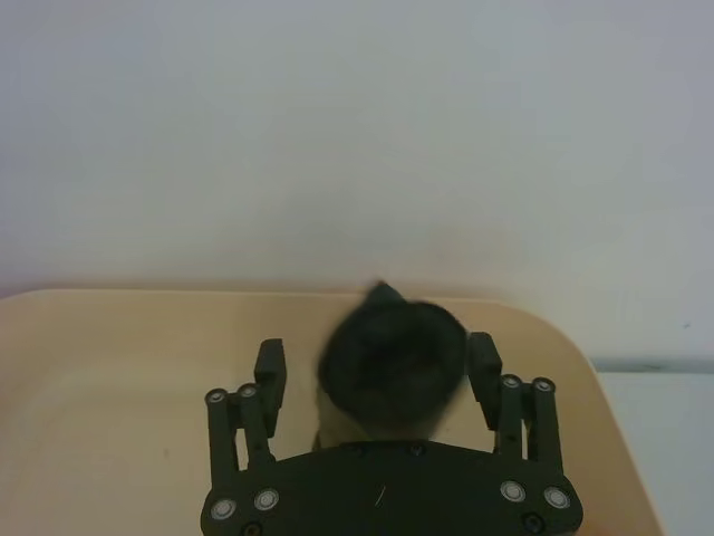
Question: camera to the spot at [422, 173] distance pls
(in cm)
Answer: 21.5 cm

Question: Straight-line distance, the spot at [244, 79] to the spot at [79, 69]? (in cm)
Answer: 6.4 cm

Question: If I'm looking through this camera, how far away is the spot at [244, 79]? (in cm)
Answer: 17.8 cm

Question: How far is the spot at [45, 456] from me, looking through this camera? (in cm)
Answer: 26.3 cm

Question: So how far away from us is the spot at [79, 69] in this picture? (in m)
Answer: 0.172 m

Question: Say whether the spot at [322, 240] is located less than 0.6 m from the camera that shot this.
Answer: yes

